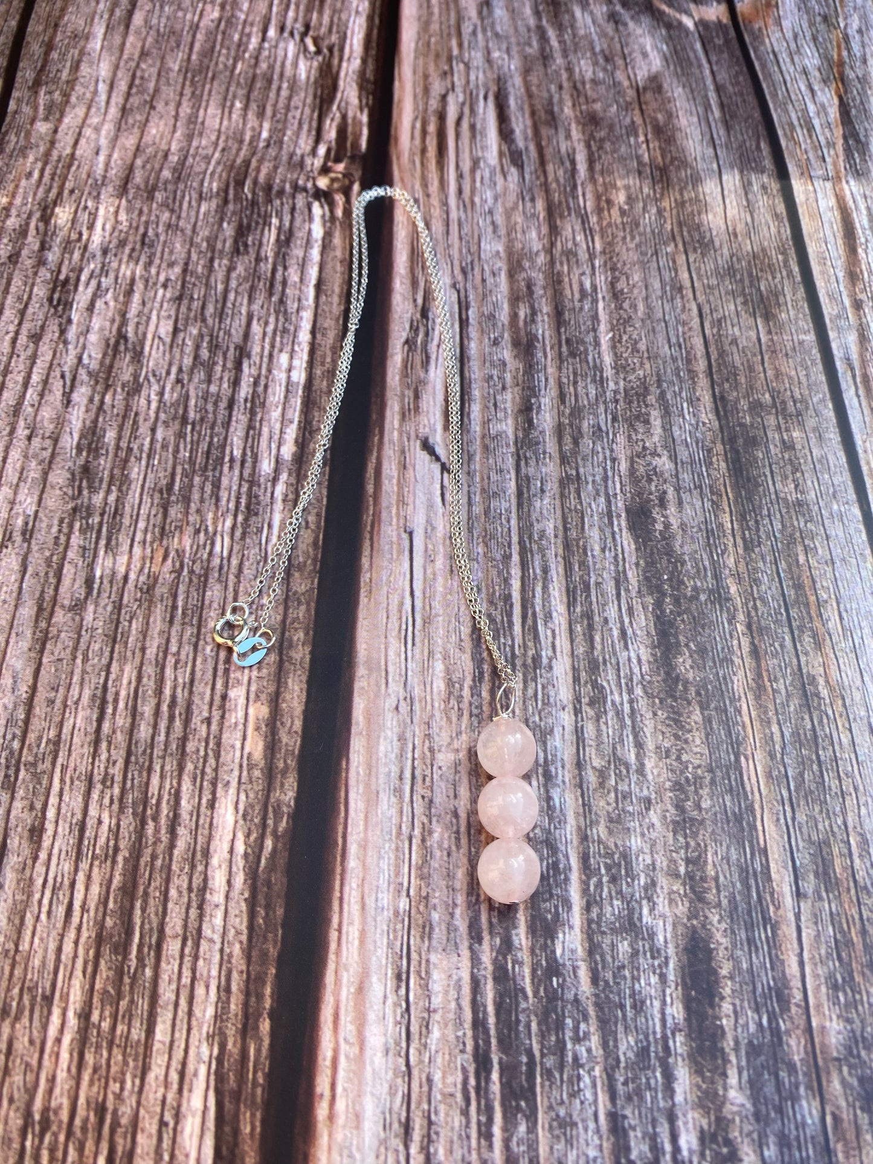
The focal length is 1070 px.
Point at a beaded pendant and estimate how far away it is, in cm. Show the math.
Position in the image: (507, 812)
Opposite edges: (504, 716), (508, 902)
Size in the image = √((508 - 504)² + (902 - 716)²) = 186 px
Physical size ≈ 3.0 cm
Distance from the camera = focal length × physical size / size in the image = 1070 × 3.0 / 186 = 17.3 cm
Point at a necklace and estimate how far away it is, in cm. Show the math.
Position in the image: (492, 739)
Opposite edges: (359, 198), (504, 902)
Size in the image = √((504 - 359)² + (902 - 198)²) = 719 px
Physical size ≈ 11.8 cm
Distance from the camera = focal length × physical size / size in the image = 1070 × 11.8 / 719 = 17.6 cm
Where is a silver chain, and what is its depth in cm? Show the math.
Position in the image: (322, 447)
Opposite edges: (257, 656), (406, 196)
Size in the image = √((406 - 257)² + (656 - 196)²) = 484 px
Physical size ≈ 9.1 cm
Distance from the camera = focal length × physical size / size in the image = 1070 × 9.1 / 484 = 20.1 cm
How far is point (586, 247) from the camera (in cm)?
22.2
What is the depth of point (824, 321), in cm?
21.2
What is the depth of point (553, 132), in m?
0.234
